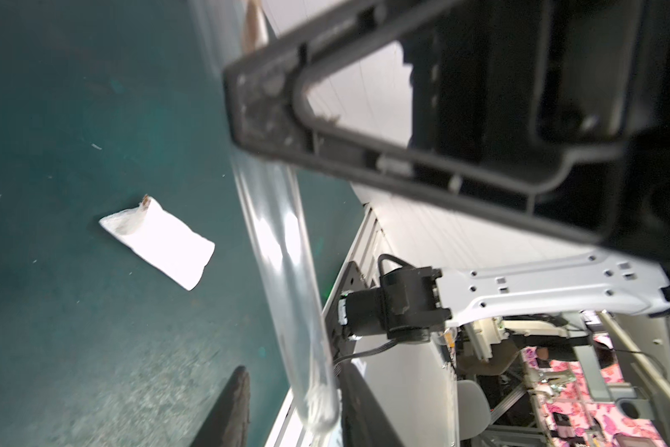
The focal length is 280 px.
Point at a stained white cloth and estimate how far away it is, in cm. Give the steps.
Position in the image: (145, 227)
Edges: (124, 210), (203, 269)
Apparent size = √((203 - 124)² + (269 - 210)²) = 99 px
Actual size ≈ 8.1 cm
Depth = focal length · actual size / apparent size = 280 · 8.1 / 99 = 22.9 cm
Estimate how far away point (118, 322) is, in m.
0.205
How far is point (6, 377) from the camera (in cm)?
15.6
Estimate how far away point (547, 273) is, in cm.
31.7
